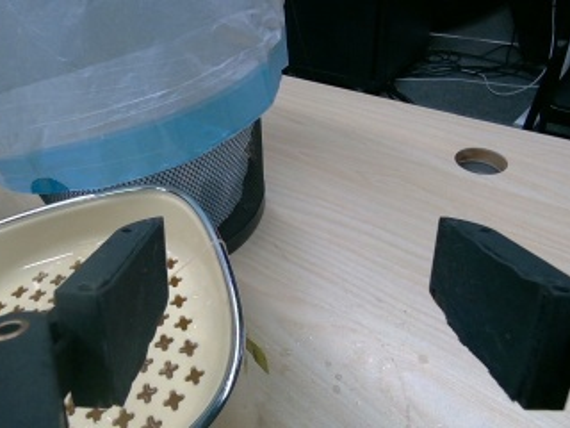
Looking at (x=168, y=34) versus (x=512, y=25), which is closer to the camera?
(x=168, y=34)

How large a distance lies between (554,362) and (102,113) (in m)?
0.181

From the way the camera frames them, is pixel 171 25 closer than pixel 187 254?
Yes

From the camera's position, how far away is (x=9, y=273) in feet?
0.619

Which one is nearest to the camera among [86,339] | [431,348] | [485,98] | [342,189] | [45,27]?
[86,339]

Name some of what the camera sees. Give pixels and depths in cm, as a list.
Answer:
- bowl (218, 268): 15.7 cm

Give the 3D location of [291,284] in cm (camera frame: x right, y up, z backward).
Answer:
(0.5, -5.6, -30.9)

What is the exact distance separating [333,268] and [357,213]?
0.237 feet

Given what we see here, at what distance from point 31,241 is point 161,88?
10.5 centimetres

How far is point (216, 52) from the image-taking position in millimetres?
185

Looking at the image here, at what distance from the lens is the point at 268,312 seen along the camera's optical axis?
29.0cm

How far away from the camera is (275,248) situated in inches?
13.41

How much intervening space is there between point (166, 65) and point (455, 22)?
8.053 ft

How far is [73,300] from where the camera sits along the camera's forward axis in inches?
2.47

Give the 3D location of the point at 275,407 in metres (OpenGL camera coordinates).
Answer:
(-0.006, -0.119, -0.238)

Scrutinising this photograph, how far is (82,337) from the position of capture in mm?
64

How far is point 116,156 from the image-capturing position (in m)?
0.183

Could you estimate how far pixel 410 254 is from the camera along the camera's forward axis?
0.326m
